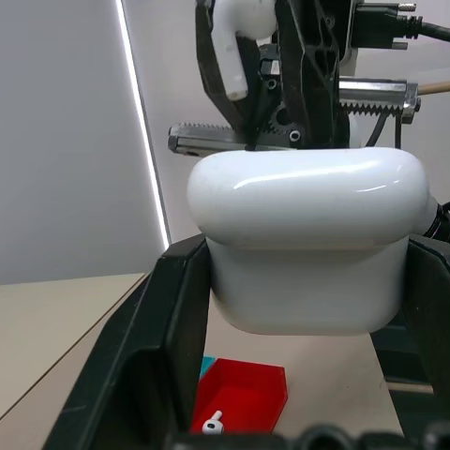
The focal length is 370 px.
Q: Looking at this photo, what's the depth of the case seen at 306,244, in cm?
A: Looks like 8 centimeters.
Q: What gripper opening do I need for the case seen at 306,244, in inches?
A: roughly 2 inches
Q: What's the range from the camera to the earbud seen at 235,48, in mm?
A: The earbud seen at 235,48 sits about 118 millimeters away.
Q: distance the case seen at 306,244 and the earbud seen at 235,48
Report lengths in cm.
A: I'd say 7 centimeters.
